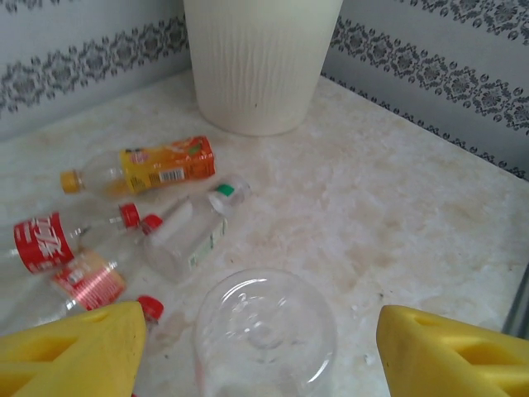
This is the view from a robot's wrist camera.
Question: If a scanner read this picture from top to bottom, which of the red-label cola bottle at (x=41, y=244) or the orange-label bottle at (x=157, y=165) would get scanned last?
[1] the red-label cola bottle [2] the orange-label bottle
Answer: 1

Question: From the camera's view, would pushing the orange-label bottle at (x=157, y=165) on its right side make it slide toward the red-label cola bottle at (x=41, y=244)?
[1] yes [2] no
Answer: 1

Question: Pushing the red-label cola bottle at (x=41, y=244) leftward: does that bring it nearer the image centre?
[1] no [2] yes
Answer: 1

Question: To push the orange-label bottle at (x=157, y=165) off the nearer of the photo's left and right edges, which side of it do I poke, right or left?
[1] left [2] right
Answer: 2

